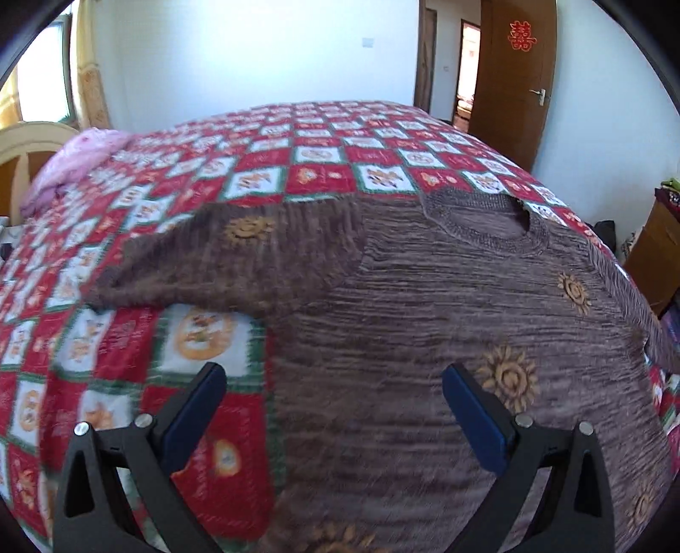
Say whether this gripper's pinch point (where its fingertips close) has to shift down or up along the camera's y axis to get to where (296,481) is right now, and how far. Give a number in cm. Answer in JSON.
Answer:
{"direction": "down", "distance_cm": 6.7}

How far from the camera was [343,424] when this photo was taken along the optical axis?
134mm

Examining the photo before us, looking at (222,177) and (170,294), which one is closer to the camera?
(170,294)

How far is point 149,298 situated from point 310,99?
2.109 metres

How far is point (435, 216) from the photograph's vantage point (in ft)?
0.899

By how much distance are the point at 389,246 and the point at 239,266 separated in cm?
13.8

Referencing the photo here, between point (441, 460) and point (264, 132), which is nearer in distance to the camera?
point (441, 460)

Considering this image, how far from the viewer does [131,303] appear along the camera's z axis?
193 mm

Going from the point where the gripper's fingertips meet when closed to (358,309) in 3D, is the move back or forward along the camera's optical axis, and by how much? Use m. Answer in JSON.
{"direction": "forward", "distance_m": 0.060}

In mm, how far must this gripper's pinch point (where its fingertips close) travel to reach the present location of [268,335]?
64

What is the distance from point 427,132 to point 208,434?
757 mm

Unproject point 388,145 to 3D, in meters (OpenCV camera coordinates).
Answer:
(0.115, -0.297, 0.465)

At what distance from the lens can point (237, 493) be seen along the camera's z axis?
105mm

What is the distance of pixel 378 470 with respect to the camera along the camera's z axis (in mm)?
116

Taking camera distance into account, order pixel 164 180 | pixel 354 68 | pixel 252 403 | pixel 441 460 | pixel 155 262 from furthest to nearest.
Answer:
pixel 354 68, pixel 164 180, pixel 155 262, pixel 252 403, pixel 441 460

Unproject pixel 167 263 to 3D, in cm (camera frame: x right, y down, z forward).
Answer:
(-16.6, -2.7, 22.4)

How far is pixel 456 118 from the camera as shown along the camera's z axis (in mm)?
3152

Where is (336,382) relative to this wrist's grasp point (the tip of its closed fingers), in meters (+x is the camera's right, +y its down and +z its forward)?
(0.003, 0.021, 0.022)

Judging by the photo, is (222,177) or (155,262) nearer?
(155,262)

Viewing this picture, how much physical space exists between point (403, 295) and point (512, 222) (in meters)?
0.215

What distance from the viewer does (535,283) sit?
0.203 m

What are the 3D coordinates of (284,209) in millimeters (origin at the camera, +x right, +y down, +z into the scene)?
(-53, -91, 282)

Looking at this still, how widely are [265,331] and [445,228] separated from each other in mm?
212

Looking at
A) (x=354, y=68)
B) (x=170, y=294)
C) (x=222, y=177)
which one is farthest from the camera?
(x=354, y=68)

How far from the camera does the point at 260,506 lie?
0.102 metres

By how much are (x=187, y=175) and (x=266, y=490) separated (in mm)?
502

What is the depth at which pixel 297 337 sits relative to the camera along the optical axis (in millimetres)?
174
